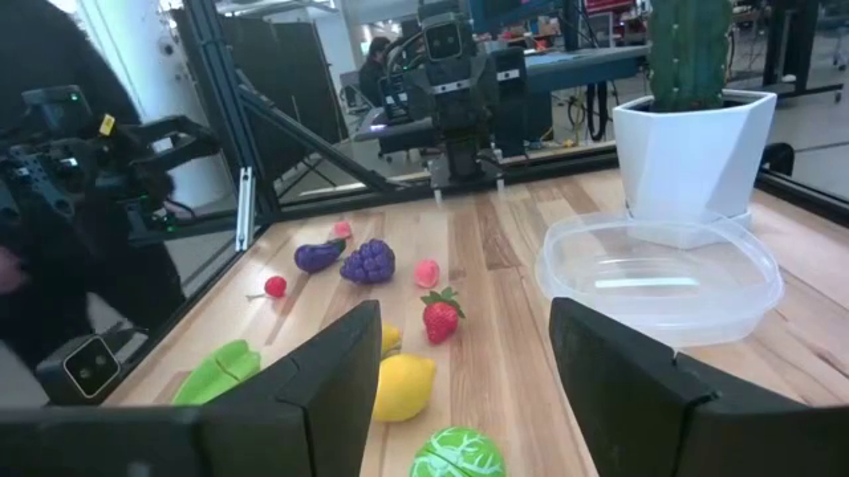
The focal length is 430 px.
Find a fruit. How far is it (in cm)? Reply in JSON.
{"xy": [407, 371], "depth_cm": 30.0}
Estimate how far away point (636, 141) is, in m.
0.445
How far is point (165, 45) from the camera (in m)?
3.662
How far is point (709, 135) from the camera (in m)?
0.395
